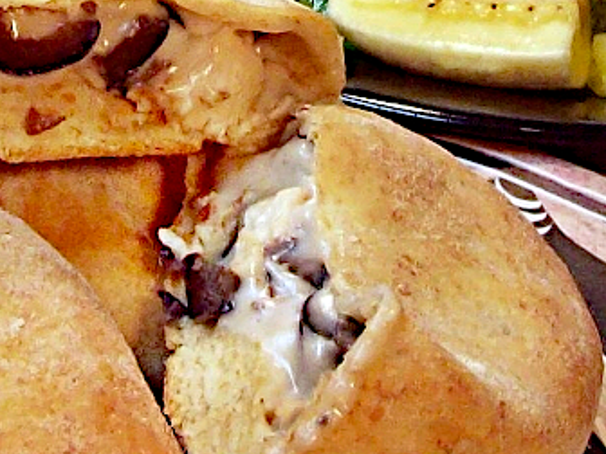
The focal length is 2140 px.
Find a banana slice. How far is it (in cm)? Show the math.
Location: (473, 13)
Opposite edges: (329, 4), (587, 20)
Span in pixels = sqrt((587 - 329)^2 + (20 - 4)^2) = 258 px
Physical span ≈ 5.3 cm
Depth = focal length * physical span / span in pixels = 2140 * 5.3 / 258 = 44.0 cm
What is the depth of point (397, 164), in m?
0.298
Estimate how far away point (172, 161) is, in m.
0.308
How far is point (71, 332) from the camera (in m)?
0.271
